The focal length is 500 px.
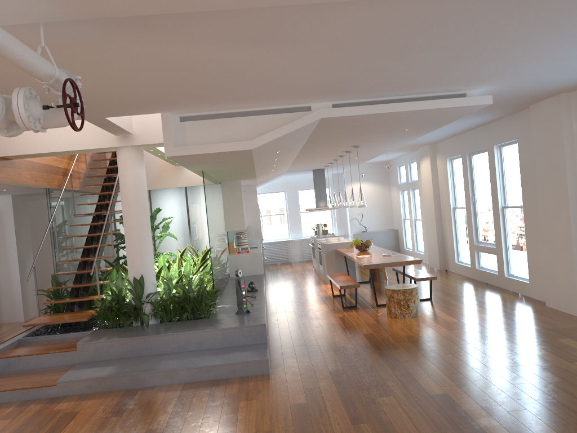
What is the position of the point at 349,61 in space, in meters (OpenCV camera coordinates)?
(0.47, -1.18, 3.80)

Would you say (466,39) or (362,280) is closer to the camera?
(466,39)

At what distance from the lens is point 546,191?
650 centimetres

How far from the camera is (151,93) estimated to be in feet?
13.8

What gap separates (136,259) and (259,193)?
29.9 ft

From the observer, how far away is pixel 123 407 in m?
4.46

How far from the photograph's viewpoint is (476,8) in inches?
116

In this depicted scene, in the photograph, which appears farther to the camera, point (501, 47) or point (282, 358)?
point (282, 358)

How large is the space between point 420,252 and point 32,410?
9855 mm

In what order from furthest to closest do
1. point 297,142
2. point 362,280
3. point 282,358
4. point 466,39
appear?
point 362,280 → point 297,142 → point 282,358 → point 466,39

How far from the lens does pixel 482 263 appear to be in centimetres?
911

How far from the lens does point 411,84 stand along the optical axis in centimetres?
479

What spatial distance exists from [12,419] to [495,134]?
7444mm

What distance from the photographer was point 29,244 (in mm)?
9720

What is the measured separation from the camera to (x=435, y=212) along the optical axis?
10.8 meters

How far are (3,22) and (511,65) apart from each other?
391 cm

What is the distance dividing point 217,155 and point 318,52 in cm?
211

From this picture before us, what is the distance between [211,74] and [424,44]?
5.17ft

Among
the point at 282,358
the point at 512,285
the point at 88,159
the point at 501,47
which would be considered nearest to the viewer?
the point at 501,47

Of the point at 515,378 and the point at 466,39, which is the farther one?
the point at 515,378

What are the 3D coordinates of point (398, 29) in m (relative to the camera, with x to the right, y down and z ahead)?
(0.69, -1.19, 3.16)

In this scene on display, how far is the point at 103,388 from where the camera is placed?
16.2ft

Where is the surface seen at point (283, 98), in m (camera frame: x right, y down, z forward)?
(-0.05, -1.15, 4.89)
